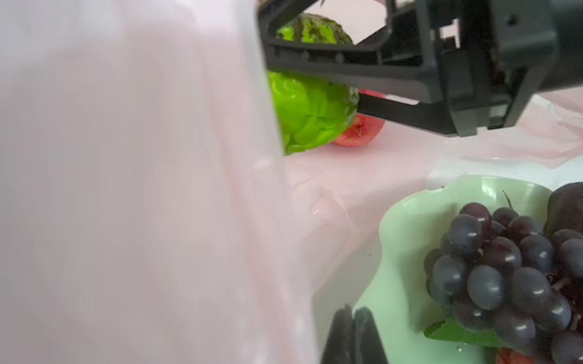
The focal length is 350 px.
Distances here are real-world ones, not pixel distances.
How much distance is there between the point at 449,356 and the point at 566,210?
0.110 metres

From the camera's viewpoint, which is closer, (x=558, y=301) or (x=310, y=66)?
(x=310, y=66)

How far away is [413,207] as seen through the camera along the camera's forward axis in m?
0.204

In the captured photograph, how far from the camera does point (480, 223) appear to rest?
6.97 inches

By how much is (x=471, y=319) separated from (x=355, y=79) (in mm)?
129

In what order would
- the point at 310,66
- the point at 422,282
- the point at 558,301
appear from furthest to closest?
the point at 422,282
the point at 558,301
the point at 310,66

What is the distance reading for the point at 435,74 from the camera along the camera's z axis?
3.51 inches

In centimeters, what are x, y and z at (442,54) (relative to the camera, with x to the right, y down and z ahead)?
(5.1, -4.0, 10.6)

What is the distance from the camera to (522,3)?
74mm

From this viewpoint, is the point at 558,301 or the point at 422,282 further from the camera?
the point at 422,282

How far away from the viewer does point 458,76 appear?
10.6 cm

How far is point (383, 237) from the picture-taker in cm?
18.8

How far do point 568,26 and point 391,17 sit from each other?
53mm

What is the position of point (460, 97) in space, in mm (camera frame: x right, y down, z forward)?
(58, -27, 108)

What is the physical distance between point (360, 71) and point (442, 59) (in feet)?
0.103

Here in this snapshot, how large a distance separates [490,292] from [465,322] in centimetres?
2.1

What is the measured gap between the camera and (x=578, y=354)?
142mm

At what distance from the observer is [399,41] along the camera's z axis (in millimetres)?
95

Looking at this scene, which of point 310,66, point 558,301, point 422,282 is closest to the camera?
point 310,66

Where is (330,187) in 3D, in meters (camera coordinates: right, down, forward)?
(0.033, 0.003, 0.281)

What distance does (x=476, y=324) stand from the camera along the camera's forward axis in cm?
16.4

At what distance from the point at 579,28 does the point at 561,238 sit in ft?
0.398
